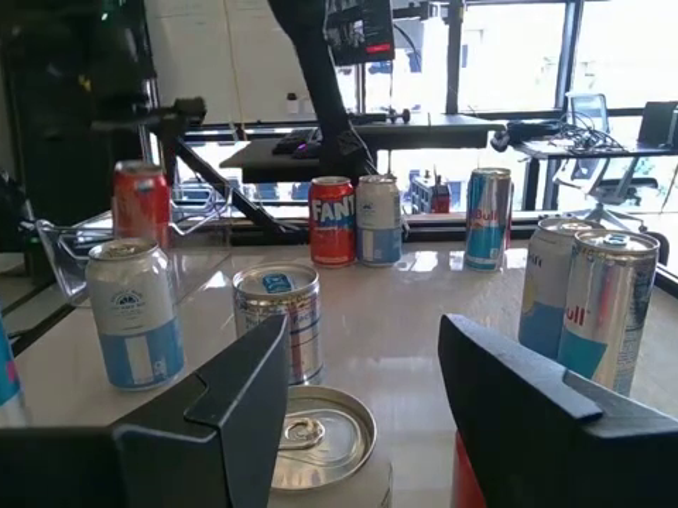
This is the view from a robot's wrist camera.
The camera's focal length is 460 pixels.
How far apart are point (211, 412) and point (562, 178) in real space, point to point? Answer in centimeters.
401.0 centimeters.

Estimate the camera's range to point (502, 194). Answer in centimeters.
60.4 centimeters.

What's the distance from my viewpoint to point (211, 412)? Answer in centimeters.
6.1 centimeters.

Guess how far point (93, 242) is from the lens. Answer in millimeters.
446 millimeters.

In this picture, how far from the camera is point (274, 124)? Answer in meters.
3.259 meters.

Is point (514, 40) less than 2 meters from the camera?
No.

